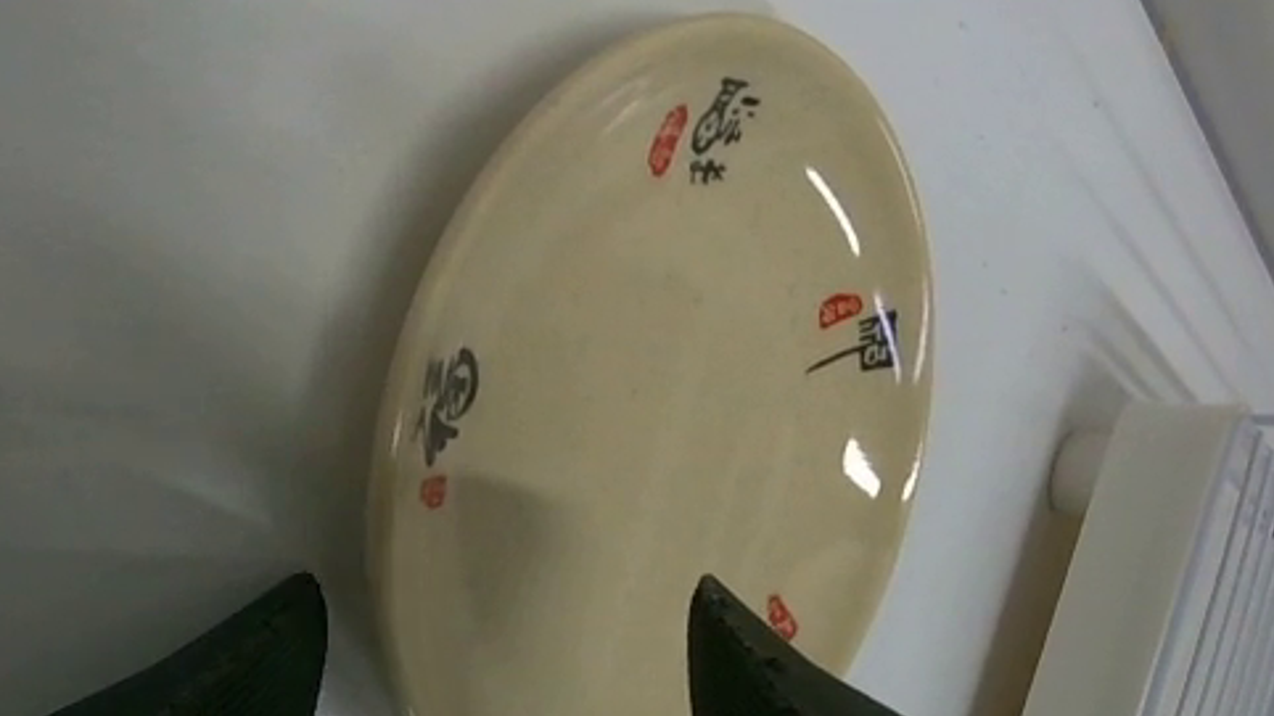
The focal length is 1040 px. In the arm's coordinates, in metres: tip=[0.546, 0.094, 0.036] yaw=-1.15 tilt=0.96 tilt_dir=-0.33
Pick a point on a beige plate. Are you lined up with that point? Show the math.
Beige plate: at (659, 381)
Spot straight below the gripper: (435, 569)
Gap right in the image ≈ 0.052 m
Gap up in the image ≈ 0.024 m
Image right, in the arm's axes = (cos(yaw), sin(yaw)) = (cos(-1.15), sin(-1.15)) = (0.408, -0.913)
Image up, in the arm's axes = (-sin(yaw), cos(yaw)) = (0.913, 0.408)
Move = gap right × image right + gap up × image up = 0.052 × (0.408, -0.913) + 0.024 × (0.913, 0.408) = (0.043, -0.038) m
New position = tip + move = (0.546, 0.094) + (0.043, -0.038) = (0.589, 0.056) m
Distance to move = √(0.043² + (-0.038)²) = 0.057 m
Lined up (within 0.02 m)? 0.057 ≥ 0.02, so no
